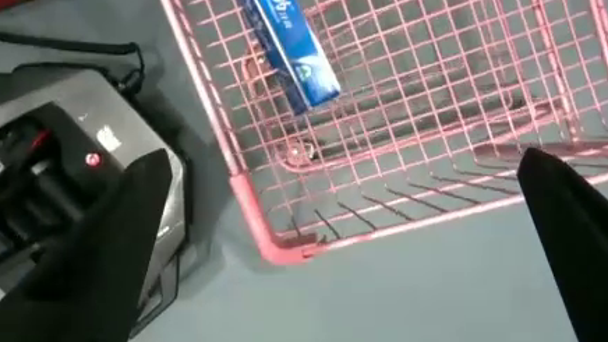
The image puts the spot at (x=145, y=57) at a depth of 40.7 in.
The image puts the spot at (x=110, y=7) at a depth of 40.2 in.
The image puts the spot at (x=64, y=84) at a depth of 32.9 in.
